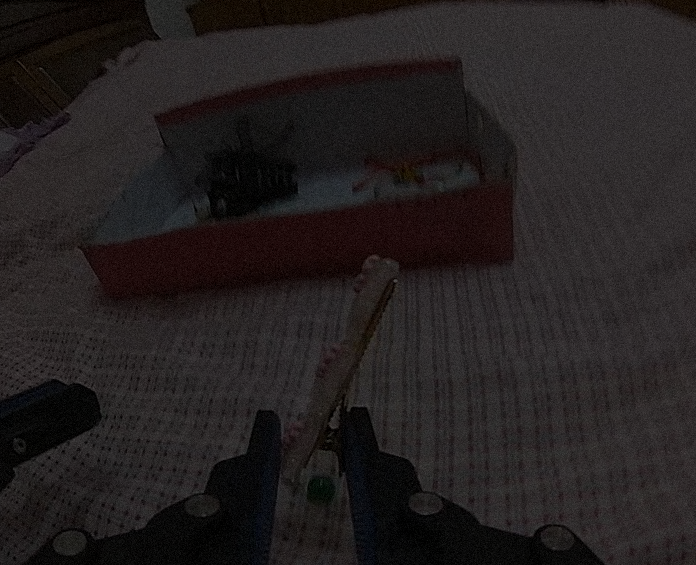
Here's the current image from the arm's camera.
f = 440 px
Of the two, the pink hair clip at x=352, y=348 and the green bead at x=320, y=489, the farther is the green bead.
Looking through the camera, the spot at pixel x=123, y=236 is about 30 centimetres away.
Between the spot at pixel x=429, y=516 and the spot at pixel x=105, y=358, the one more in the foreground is the spot at pixel x=429, y=516.
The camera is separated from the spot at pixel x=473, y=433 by 15 centimetres.
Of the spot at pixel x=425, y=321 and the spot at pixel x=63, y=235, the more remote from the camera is the spot at pixel x=63, y=235.
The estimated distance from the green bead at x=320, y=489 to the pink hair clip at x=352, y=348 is 6 centimetres.
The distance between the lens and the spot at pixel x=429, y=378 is 18 centimetres.
